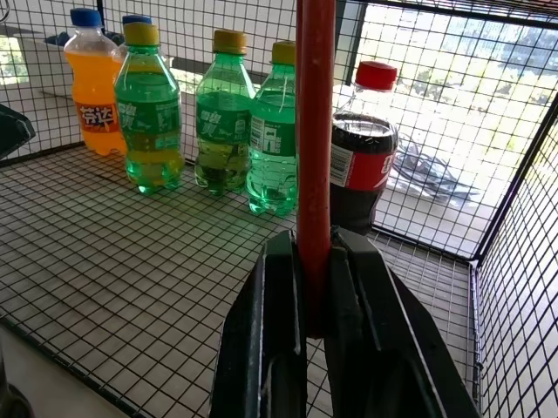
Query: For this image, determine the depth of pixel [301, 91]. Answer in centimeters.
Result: ~7.0 cm
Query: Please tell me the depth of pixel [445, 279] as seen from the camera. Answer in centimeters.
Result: ~30.0 cm
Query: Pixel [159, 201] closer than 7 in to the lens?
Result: No
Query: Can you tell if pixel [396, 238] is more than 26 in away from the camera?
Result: No
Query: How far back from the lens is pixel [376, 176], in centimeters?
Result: ~27.0 cm
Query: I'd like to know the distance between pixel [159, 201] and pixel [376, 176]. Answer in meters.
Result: ~0.216 m
